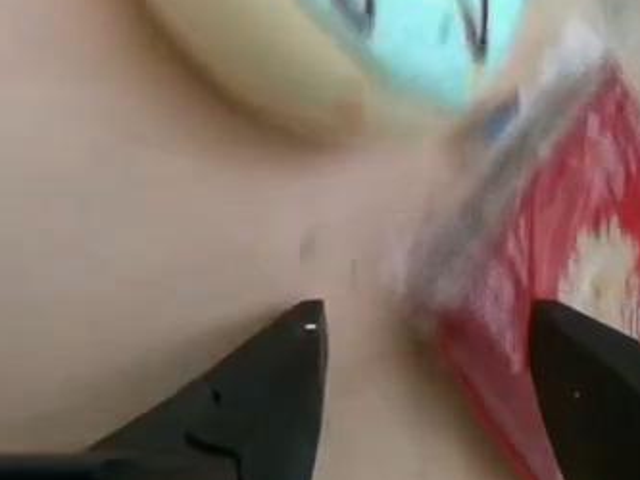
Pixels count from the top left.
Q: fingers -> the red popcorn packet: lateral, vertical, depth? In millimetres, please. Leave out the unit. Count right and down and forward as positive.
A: 37, -1, 39
